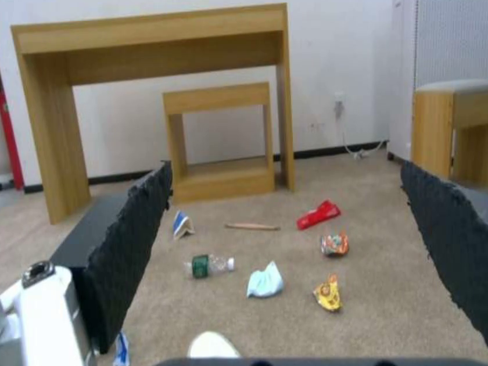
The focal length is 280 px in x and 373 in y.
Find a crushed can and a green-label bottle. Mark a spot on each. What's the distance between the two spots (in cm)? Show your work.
Crushed can: at (335, 244), depth ≈ 101.8 cm
Green-label bottle: at (210, 265), depth ≈ 99.2 cm
Difference across the image ≈ 45.4 cm
Depth difference = 101.8 - 99.2 = 2.6 cm
Total distance = sqrt(difference across the image^2 + depth difference^2) = sqrt(45.4^2 + 2.6^2) = 45.5 cm
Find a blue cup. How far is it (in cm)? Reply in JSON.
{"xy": [182, 223], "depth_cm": 124.8}
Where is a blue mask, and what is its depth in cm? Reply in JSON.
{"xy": [265, 281], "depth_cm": 88.2}
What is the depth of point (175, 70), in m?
1.801
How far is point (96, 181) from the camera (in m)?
2.118
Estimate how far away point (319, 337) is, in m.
0.718
